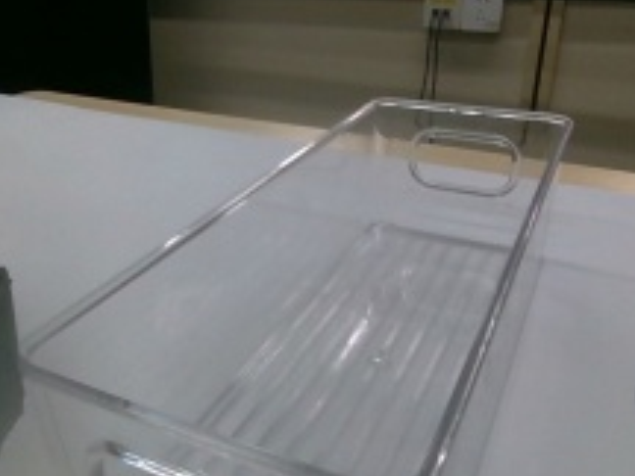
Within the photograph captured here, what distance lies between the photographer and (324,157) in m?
0.286

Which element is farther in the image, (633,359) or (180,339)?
(633,359)

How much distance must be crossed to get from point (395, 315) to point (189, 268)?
4.64 inches

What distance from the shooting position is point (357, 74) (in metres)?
1.608

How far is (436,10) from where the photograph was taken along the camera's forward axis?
1.461 meters

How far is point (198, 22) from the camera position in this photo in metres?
1.716

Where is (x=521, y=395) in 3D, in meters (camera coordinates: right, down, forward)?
(0.075, 0.058, 0.242)

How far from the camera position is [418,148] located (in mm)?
344

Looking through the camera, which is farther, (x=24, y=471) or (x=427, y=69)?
(x=427, y=69)

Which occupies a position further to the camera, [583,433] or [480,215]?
[480,215]

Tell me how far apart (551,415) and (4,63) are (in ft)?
3.906

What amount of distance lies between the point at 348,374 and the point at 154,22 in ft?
5.641

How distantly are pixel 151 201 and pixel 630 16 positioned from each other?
1.282 metres

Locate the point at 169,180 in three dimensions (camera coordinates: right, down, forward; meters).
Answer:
(-0.103, -0.040, 0.435)

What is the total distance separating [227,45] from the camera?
1713 millimetres

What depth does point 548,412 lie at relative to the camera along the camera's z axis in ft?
0.766

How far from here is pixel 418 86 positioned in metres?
1.561

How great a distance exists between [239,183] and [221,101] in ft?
4.676

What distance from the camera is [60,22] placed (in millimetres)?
1236

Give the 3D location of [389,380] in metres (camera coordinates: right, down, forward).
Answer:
(0.027, 0.055, 0.250)

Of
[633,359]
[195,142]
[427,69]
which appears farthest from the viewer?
[427,69]

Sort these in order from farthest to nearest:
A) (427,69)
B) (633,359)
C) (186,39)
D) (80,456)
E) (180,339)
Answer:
(186,39) → (427,69) → (633,359) → (180,339) → (80,456)

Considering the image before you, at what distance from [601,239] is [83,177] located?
0.333 metres
